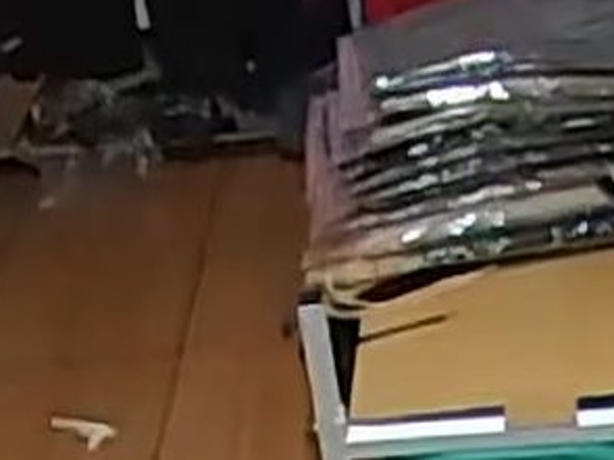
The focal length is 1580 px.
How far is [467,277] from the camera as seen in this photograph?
1837mm

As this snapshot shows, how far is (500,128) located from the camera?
181.5cm

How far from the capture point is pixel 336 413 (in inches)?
65.53

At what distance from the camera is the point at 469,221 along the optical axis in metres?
1.859

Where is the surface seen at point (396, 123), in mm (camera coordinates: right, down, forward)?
(104, -122, 1817)

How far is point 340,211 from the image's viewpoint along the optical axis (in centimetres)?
187.8

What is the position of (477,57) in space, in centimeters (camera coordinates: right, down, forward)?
(19.3, -19.6, 177.3)

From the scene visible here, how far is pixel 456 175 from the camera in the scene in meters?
1.847

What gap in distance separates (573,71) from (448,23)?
15.7 cm

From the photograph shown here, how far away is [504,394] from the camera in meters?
1.862

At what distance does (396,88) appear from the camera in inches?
71.31

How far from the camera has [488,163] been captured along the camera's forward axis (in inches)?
72.14

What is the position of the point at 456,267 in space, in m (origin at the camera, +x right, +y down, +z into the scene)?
(0.179, 0.045, 1.879)
